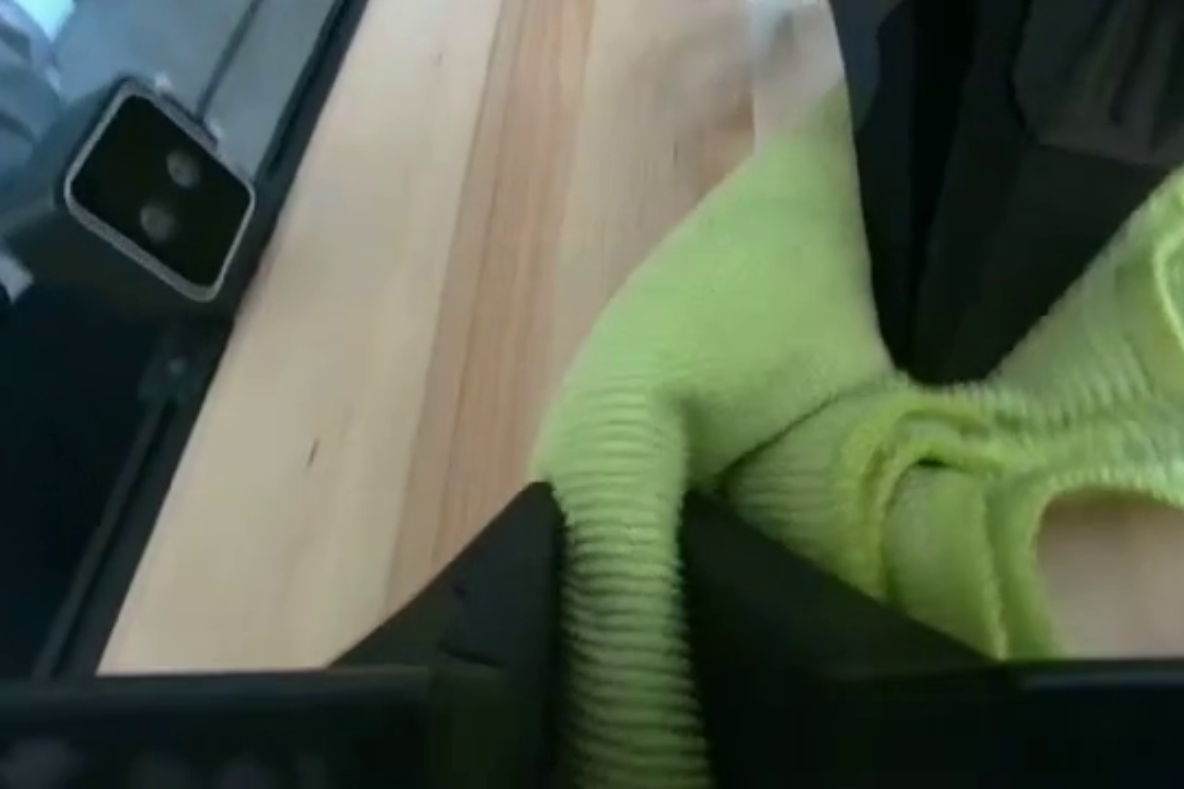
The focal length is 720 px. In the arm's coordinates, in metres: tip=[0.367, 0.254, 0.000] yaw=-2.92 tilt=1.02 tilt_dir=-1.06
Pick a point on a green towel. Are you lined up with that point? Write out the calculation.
Green towel: pixel (740, 397)
Going straight down, the gripper lands at: (621, 515)
Error right in the image ≈ 0.022 m
Error up in the image ≈ 0.009 m
Image right, in the arm's axes = (cos(yaw), sin(yaw)) = (cos(-2.92), sin(-2.92)) = (-0.976, -0.220)
Image up, in the arm's axes = (-sin(yaw), cos(yaw)) = (0.220, -0.976)
Move = error right * image right + error up * image up = 0.022 * (-0.976, -0.220) + 0.009 * (0.220, -0.976) = (-0.019, -0.014) m
Target = tip + move = (0.367, 0.254) + (-0.019, -0.014) = (0.348, 0.240) m
Length of the move = sqrt((-0.019)^2 + (-0.014)^2) = 0.024 m
Lined up (within 0.02 m)? 0.024 >= 0.02, so no
